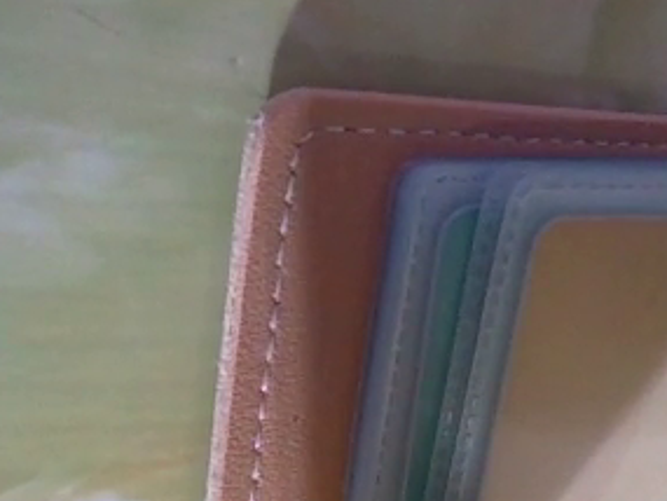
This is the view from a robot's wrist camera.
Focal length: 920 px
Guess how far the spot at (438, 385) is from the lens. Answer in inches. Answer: 3.5 inches
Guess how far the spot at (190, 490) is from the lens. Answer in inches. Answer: 3.5 inches
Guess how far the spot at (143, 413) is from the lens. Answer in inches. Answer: 3.3 inches
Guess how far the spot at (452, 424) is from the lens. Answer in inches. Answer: 3.6 inches
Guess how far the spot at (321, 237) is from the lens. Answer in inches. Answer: 3.3 inches
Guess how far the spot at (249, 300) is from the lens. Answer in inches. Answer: 3.3 inches
